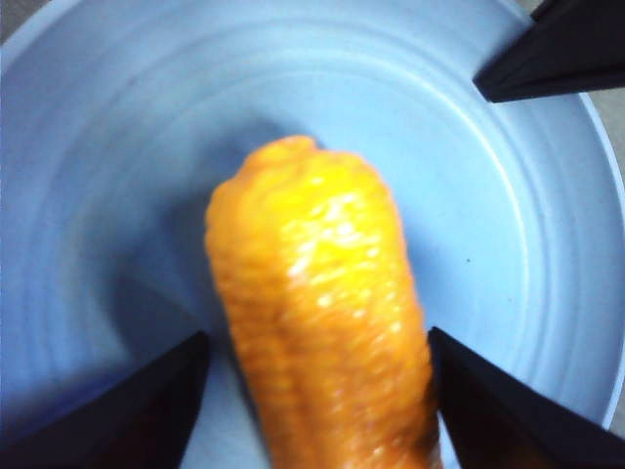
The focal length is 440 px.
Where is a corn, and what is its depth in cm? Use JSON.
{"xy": [312, 322], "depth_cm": 9.2}
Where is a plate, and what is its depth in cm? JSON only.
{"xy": [488, 195], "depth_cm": 15.7}
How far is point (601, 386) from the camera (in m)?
0.161
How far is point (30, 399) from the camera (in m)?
0.110
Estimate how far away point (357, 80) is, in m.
0.142
